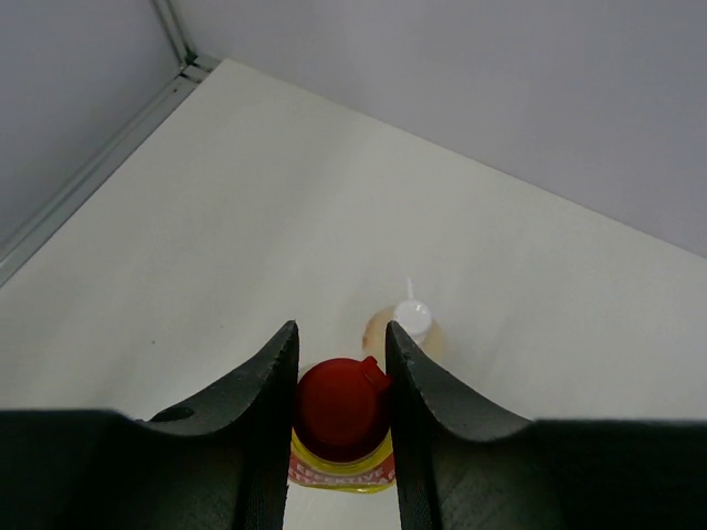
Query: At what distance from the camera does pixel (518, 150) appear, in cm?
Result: 56.6
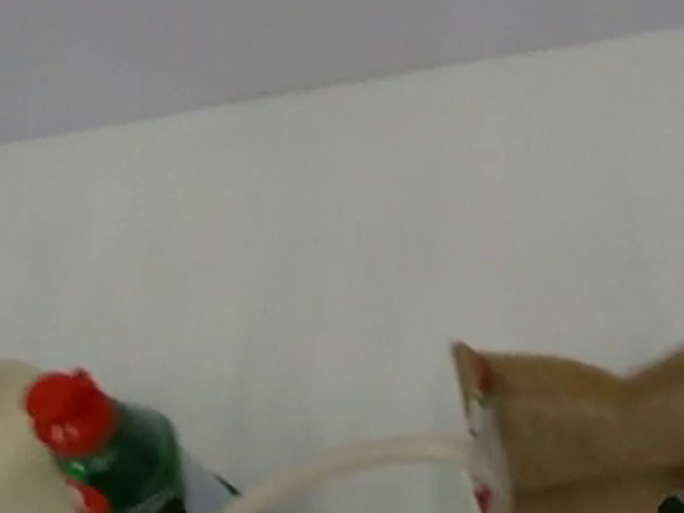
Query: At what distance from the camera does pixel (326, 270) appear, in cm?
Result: 62.0
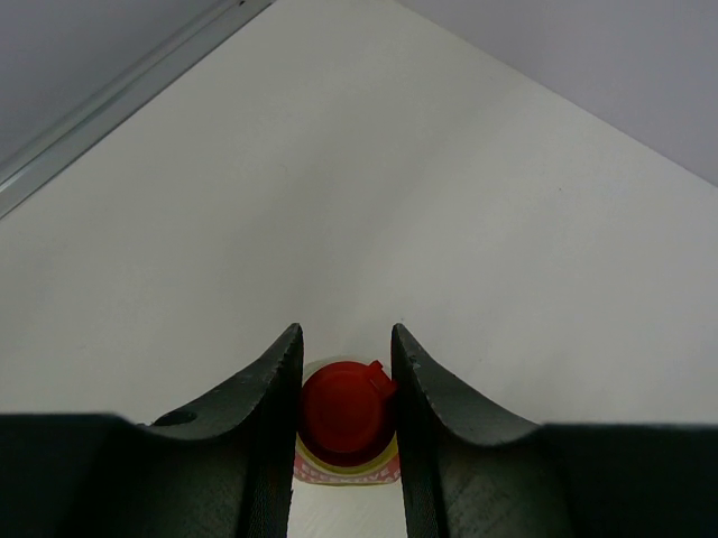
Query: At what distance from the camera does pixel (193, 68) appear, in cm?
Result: 41.8
